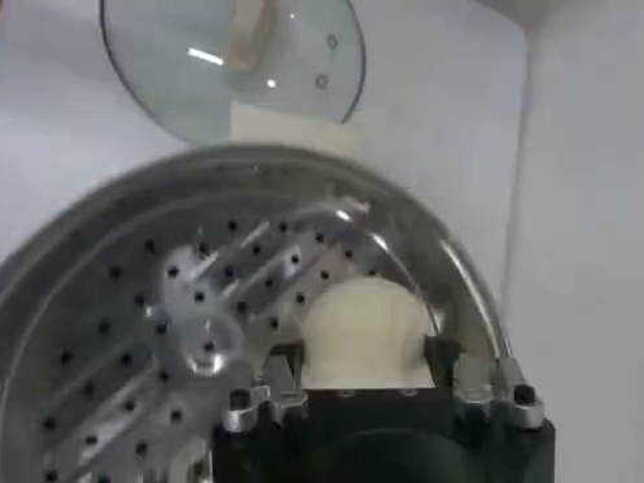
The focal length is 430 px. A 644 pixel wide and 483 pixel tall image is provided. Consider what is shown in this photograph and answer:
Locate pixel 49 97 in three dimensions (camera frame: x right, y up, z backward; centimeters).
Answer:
(-26.1, 13.8, -42.4)

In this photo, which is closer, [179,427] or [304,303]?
[179,427]

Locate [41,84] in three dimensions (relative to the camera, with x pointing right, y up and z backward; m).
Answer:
(-0.269, 0.150, -0.425)

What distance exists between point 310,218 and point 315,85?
0.831 ft

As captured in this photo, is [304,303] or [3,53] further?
[3,53]

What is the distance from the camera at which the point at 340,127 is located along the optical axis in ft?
0.91

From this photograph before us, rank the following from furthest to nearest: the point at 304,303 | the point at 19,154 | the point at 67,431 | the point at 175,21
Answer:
1. the point at 175,21
2. the point at 19,154
3. the point at 304,303
4. the point at 67,431

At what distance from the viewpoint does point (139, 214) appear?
27.4 cm

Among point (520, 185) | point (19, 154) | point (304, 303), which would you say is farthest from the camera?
point (520, 185)

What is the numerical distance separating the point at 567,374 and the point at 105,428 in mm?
415

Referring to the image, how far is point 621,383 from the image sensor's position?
14.33 inches

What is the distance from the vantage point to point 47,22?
0.44 m

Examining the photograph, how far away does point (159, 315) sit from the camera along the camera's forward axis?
0.27 m

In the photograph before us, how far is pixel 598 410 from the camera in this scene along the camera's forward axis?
378 mm

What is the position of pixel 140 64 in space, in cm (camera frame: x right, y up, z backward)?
(-18.6, 18.2, -45.2)

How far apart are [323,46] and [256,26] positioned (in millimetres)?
108

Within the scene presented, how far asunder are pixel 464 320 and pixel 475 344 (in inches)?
0.64

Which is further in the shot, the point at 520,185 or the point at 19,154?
the point at 520,185

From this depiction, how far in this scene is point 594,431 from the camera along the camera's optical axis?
0.38m

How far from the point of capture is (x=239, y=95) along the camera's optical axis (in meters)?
0.47

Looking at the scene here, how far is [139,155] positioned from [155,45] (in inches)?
4.84

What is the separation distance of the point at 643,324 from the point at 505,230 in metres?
0.21

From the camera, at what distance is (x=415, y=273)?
30.3 centimetres
